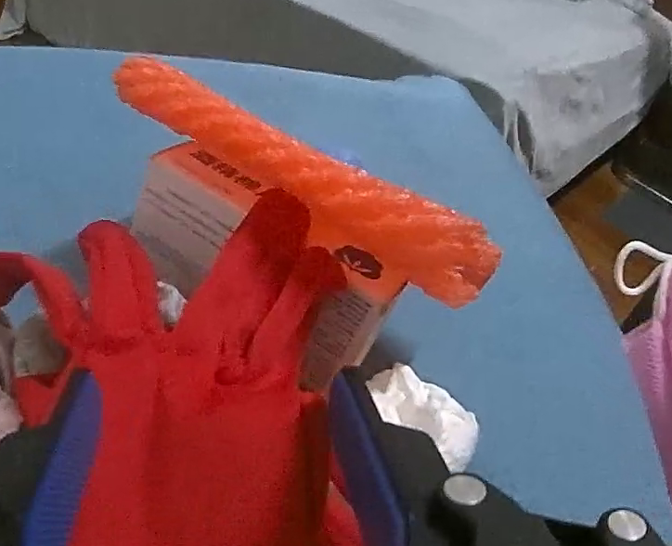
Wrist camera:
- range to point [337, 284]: 0.173m
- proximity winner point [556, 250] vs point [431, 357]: point [431, 357]
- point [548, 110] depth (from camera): 0.969m
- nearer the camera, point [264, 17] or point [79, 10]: point [264, 17]
